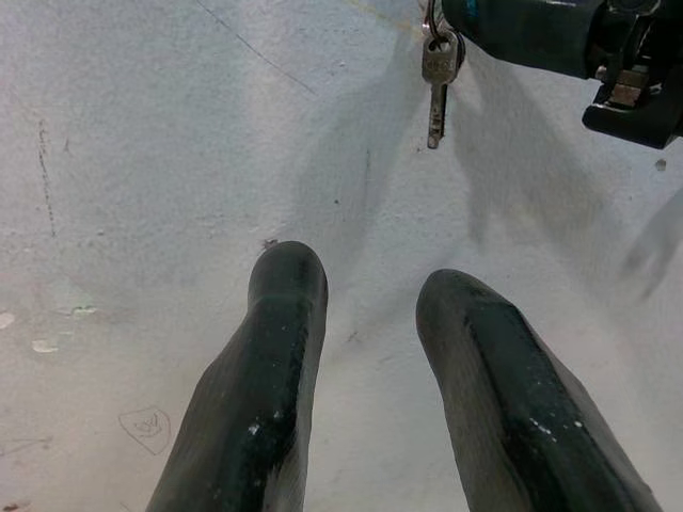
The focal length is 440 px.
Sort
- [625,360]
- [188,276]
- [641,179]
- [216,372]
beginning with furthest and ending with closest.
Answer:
[625,360]
[641,179]
[188,276]
[216,372]

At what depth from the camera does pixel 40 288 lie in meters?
0.227

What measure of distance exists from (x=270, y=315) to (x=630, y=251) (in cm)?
30.9

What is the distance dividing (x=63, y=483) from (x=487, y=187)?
33.3 cm

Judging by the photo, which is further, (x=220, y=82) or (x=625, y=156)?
(x=625, y=156)

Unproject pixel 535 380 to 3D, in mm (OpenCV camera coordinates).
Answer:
(27, 18, 62)

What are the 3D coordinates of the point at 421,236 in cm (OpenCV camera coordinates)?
(4.5, -1.3, 26.0)

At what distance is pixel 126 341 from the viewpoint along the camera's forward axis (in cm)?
25.0

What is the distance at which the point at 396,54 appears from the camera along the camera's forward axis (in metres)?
0.214

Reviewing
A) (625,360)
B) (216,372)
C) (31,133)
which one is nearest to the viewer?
(216,372)

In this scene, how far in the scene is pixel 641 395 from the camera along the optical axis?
366 mm

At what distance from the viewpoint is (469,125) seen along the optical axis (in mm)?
237

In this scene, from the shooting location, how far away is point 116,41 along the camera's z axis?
0.615ft

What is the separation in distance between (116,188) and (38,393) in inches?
5.48

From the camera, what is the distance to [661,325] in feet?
1.097

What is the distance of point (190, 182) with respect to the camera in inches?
8.63

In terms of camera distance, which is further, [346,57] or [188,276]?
[188,276]

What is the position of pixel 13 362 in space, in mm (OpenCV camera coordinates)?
(-188, 59, 242)

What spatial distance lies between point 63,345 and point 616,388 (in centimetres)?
40.6

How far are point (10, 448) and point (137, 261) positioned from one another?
154 mm

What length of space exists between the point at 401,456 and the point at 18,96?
33.0 centimetres

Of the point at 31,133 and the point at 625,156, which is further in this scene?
the point at 625,156

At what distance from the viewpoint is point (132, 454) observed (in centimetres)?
28.6
